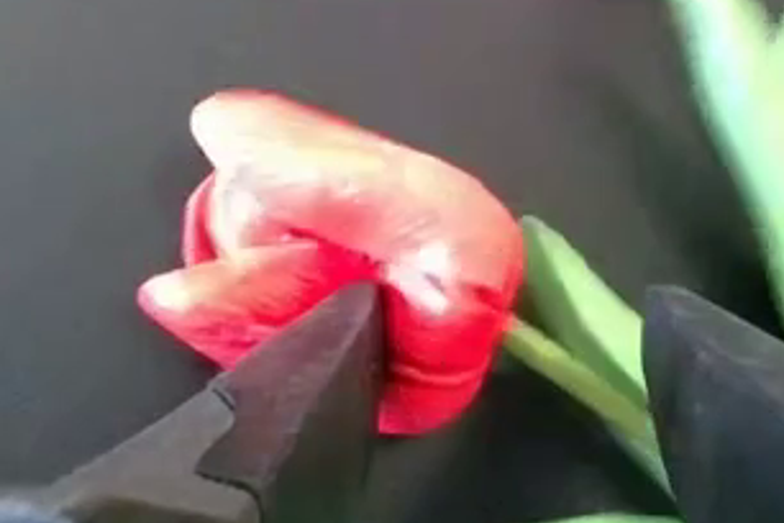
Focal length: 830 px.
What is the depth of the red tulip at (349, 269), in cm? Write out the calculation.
Real size ≈ 4.4 cm
Opposite edges: (187, 204), (501, 331)
Size in the image = √((501 - 187)² + (331 - 204)²) = 339 px
Depth = focal length · real size / size in the image = 830 · 4.4 / 339 = 10.8 cm
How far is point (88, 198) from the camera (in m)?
0.107
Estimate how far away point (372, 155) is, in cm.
10.2
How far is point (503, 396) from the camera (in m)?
0.118
